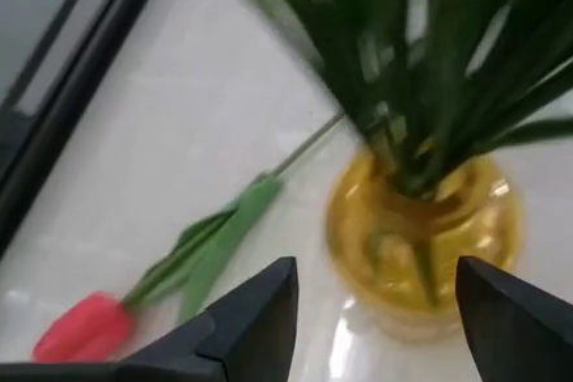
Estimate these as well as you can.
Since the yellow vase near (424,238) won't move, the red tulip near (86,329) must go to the right in the image to meet it.
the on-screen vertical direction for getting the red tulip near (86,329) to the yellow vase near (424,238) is up
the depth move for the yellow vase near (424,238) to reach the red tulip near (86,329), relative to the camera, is farther
